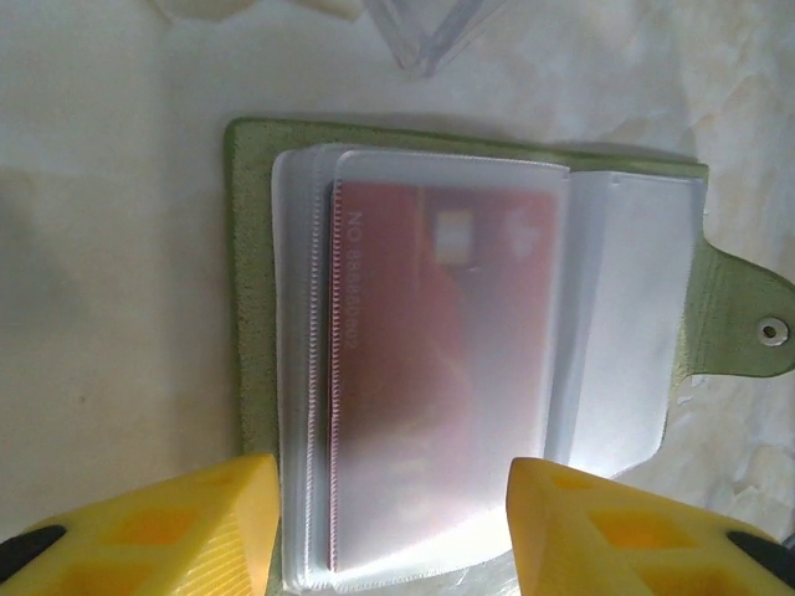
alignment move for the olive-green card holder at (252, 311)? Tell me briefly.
It needs 2.7 centimeters left and 2.9 centimeters up.
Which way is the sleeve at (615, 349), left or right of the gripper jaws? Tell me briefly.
Right, judging by the image.
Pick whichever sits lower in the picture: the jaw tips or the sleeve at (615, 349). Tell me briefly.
In the picture, the jaw tips appear lower than the sleeve at (615, 349).
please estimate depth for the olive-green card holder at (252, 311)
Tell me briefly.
9.4 centimeters.
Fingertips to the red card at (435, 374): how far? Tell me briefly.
approx 2.5 centimeters
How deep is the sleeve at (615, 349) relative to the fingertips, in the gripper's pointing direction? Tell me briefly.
5.8 centimeters forward.
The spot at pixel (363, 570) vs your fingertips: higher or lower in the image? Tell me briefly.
In the image, the spot at pixel (363, 570) appears lower than the fingertips.
